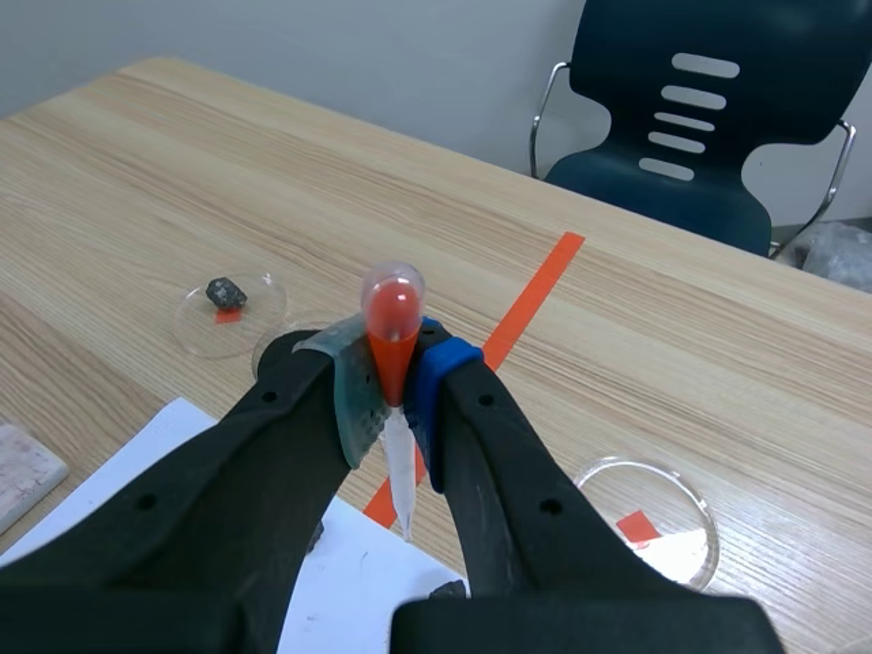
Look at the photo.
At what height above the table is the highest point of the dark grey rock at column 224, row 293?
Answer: ~0.9 inches
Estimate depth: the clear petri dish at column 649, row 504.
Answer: ~13.2 inches
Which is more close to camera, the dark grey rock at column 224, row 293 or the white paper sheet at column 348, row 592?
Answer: The white paper sheet
